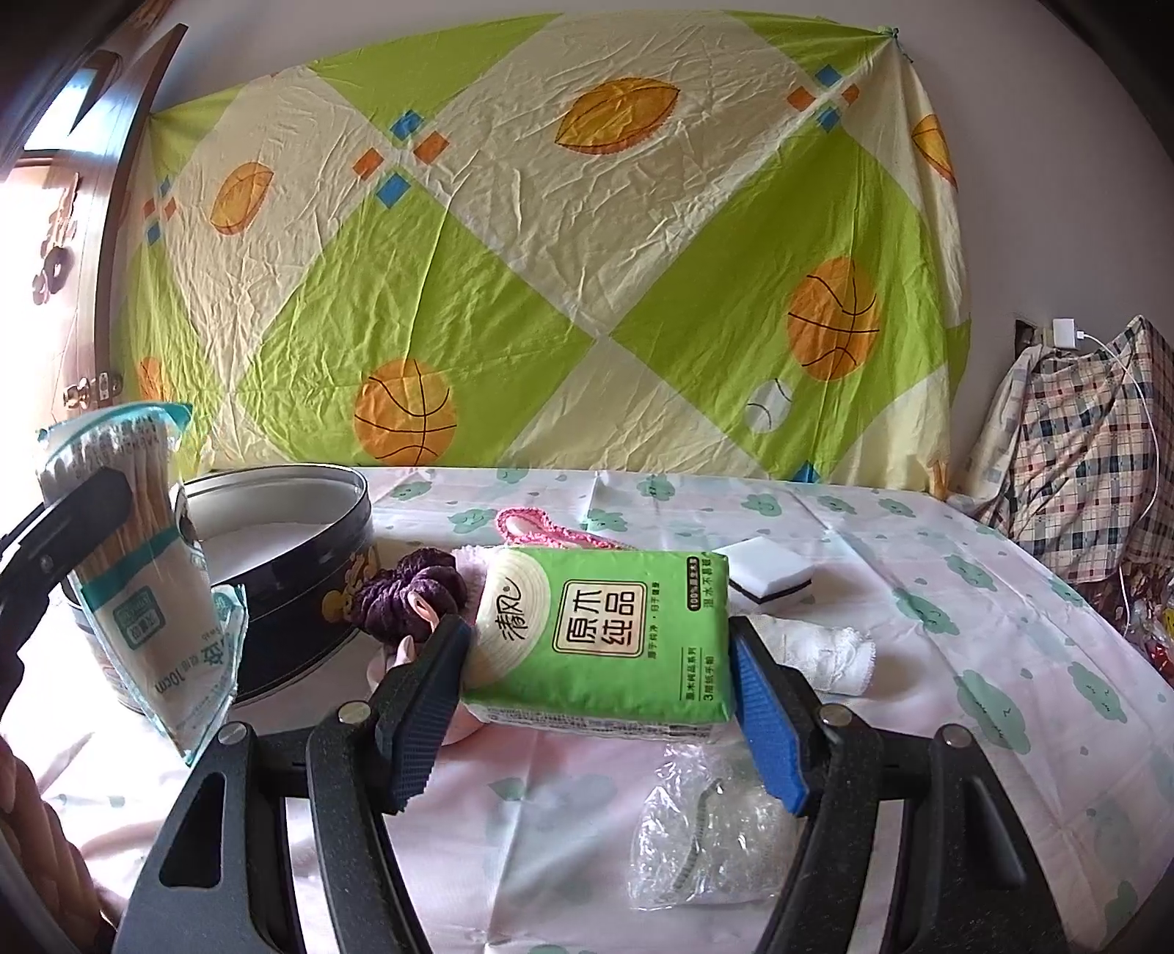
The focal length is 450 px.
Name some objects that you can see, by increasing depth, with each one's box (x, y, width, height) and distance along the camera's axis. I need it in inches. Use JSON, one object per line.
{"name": "clear plastic bag", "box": [628, 729, 175, 181], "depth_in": 4.5}
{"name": "white cloth roll", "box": [748, 614, 128, 82], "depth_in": 7.3}
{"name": "purple scrunchie", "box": [349, 547, 118, 99], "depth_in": 7.4}
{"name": "black round tin", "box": [184, 465, 195, 237], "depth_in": 7.7}
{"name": "pink braided cord", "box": [495, 507, 136, 43], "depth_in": 8.9}
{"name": "white sponge", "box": [716, 536, 98, 70], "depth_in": 10.8}
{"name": "green basketball print curtain", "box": [115, 12, 854, 479], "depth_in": 17.4}

